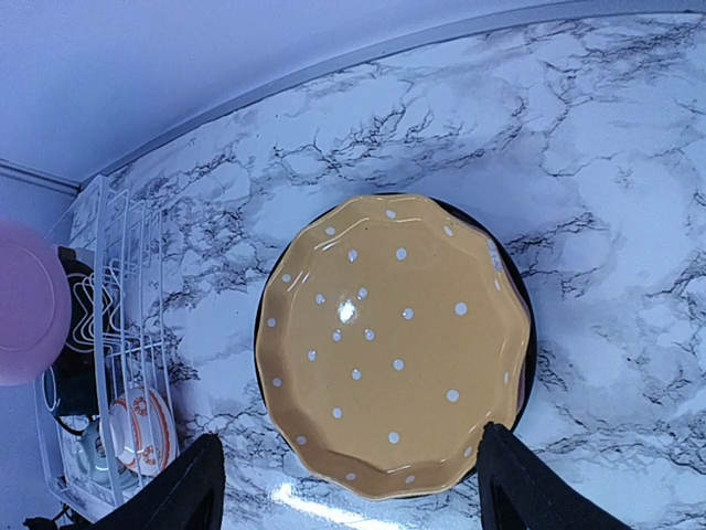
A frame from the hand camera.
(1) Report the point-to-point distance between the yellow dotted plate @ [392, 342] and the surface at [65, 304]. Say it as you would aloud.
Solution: three hundred eighty-three millimetres
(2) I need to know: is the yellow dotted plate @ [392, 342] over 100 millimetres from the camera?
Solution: yes
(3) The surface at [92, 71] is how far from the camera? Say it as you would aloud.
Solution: three hundred seventy-two millimetres
